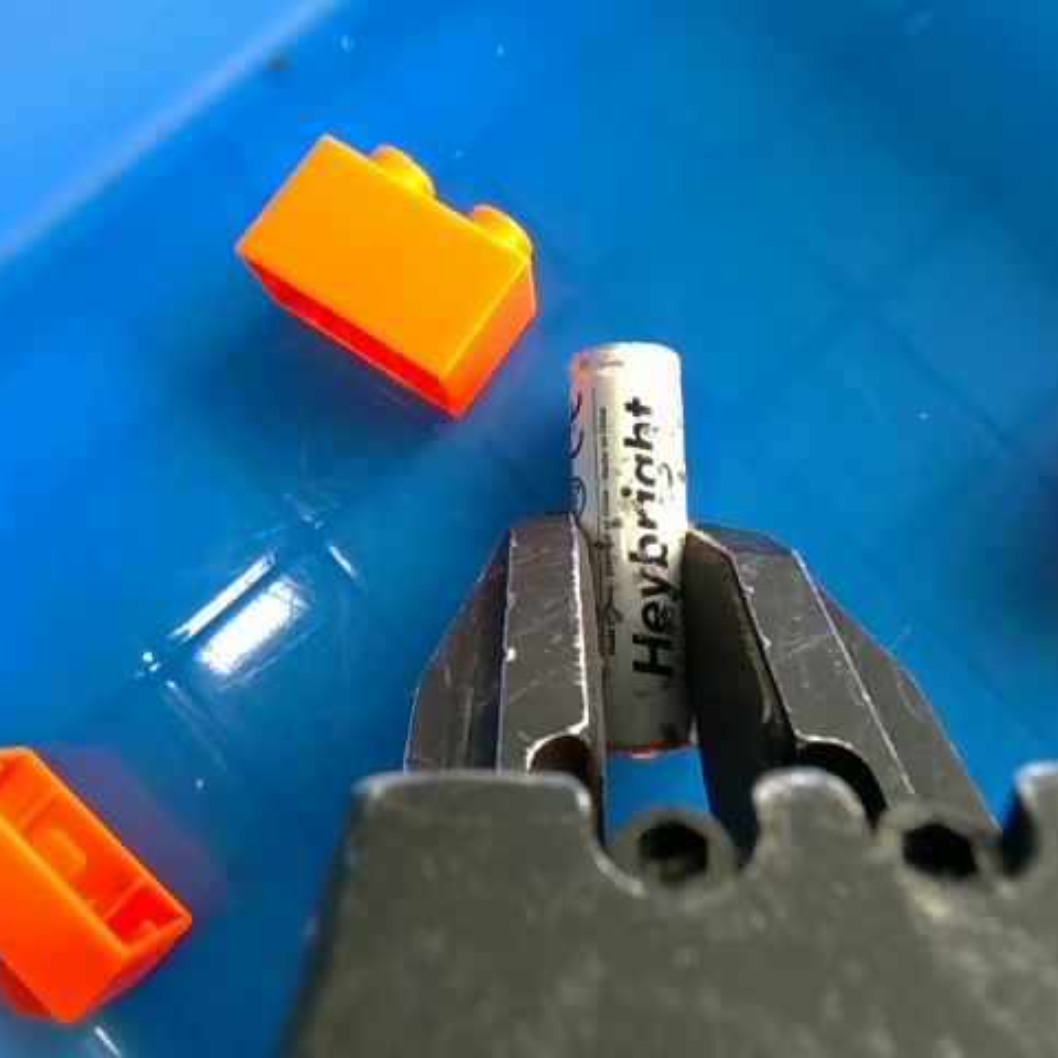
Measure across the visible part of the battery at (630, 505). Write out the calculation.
Real size ≈ 4.7 cm
Edges: (623, 342), (641, 750)
Apparent size = √((641 - 623)² + (750 - 342)²) = 408 px
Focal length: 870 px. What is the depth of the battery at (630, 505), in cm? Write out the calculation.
Distance from the camera = focal length × real size / apparent size = 870 × 4.7 / 408 = 10.0 cm
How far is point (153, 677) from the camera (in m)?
0.114
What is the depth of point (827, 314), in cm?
12.3
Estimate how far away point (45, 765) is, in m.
0.101
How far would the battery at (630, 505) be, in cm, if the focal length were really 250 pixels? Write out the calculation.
Distance from the camera = focal length × real size / apparent size = 250 × 4.7 / 408 = 2.9 cm
